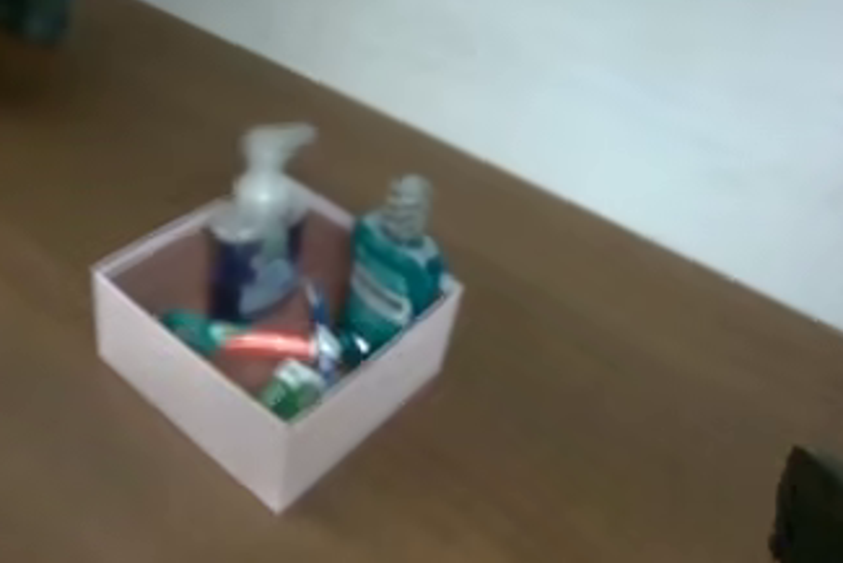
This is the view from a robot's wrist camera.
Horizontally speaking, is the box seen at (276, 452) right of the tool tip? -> no
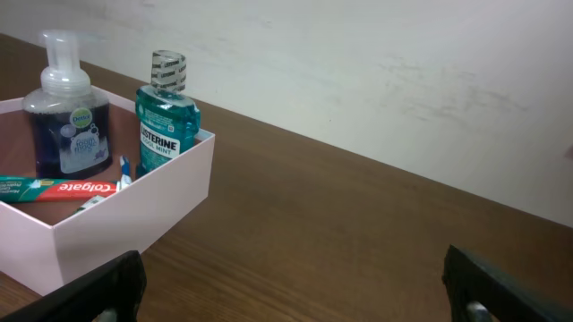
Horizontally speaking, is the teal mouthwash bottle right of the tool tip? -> no
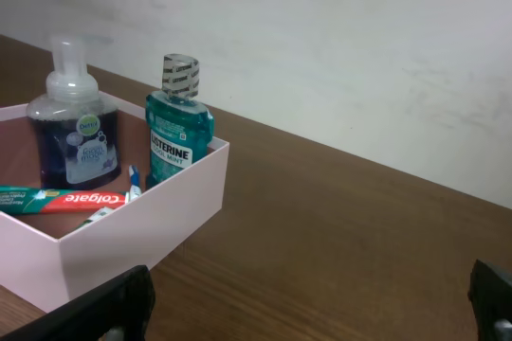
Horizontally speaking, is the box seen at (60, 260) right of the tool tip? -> no
